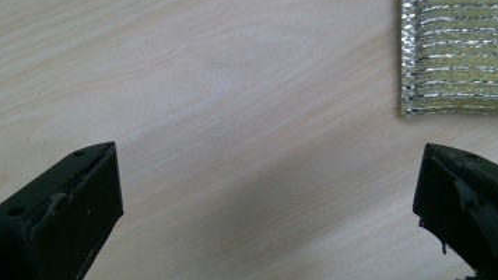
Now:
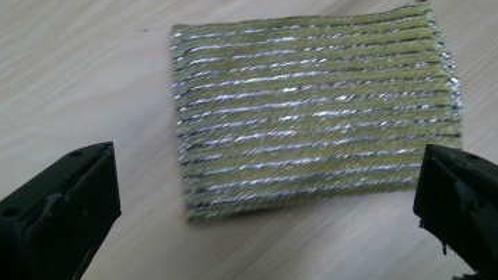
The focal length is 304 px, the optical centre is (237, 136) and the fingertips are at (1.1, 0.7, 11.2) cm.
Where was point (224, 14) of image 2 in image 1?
out of view
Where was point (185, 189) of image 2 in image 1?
[403, 84]
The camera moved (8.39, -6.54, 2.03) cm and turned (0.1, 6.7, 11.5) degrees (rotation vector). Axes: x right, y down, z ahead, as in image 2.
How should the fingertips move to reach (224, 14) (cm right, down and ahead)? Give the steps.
Same point in image 1: out of view, so can't triangulate
Depth: about 16.0 cm
Right of the camera = (x - centre x) * depth / focal length = (224 - 237) * 16.0 / 304 = -0.7 cm
Down from the camera = (y - centre y) * depth / focal length = (14 - 136) * 16.0 / 304 = -6.4 cm
Offset = (right, down, depth) - fingertips = (-0.7, -6.4, 16.0) - (1.1, 0.7, 11.2) = (-1.8, -7.1, 4.8) cm
Between the fingers? no
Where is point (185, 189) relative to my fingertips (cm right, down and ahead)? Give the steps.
Same point in image 1: (403, 84)
Lens distortion: small
Corrected for the turn = (403, 84) rotated by (-0.1, -6.7, -11.5) degrees = (347, 60)
Disparity in x = 347 - 185 = 162 px
Pixels from centre = 347 - 237 = 110 px
Depth = (focal length * move right - pixels from centre * move ahead) / disparity = (304 * 8.39 - 110 * 2.03) / 162 = (2550.56 - 223.3) / 162 = 2327.26 / 162 = 14.4 cm
Right of the camera = (x - centre x) * depth / focal length = (185 - 237) * 14.4 / 304 = -2.5 cm
Down from the camera = (y - centre y) * depth / focal length = (189 - 136) * 14.4 / 304 = 2.5 cm
Offset = (right, down, depth) - fingertips = (-2.5, 2.5, 14.4) - (1.1, 0.7, 11.2) = (-3.6, 1.8, 3.2) cm
Between the fingers? no
